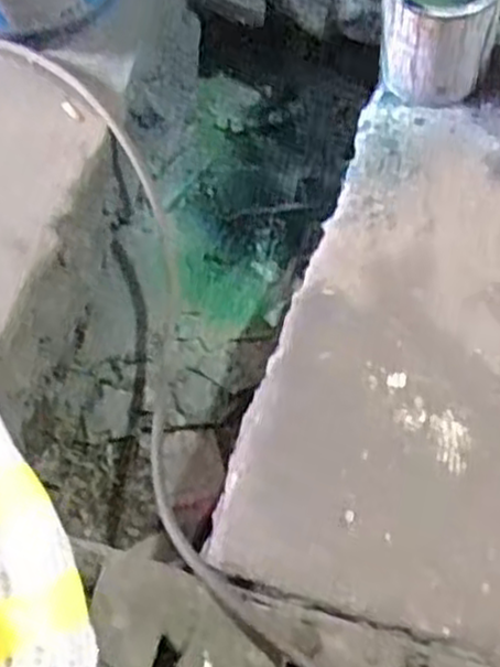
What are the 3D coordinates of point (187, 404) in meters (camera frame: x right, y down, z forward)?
(-0.096, 0.109, 1.349)

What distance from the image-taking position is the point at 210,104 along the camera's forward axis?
62.53 inches

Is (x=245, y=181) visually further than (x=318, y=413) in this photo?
Yes

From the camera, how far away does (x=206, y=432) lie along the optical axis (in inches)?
52.61

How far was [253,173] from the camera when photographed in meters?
1.504

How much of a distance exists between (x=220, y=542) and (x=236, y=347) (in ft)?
1.381

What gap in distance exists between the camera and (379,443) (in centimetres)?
105.7

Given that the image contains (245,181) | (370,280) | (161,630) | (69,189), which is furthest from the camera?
(245,181)

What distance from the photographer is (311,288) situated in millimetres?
1176

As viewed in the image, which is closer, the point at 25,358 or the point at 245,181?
the point at 25,358

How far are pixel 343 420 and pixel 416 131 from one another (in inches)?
18.22

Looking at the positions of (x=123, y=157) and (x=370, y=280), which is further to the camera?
(x=123, y=157)

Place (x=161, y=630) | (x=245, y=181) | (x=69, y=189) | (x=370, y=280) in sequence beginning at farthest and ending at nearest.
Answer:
(x=245, y=181) > (x=69, y=189) > (x=370, y=280) > (x=161, y=630)

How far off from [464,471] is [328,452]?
0.167 metres

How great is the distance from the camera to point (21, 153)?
4.198ft

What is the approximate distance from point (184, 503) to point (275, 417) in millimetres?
328

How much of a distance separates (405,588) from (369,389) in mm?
241

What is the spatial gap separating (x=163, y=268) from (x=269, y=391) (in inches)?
16.69

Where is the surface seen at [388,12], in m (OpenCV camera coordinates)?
(0.197, -0.459, 1.168)

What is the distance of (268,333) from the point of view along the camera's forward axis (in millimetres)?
1394

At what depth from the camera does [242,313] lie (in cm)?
142.1

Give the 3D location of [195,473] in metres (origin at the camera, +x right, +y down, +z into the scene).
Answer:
(-0.082, 0.213, 1.332)

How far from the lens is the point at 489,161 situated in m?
1.199
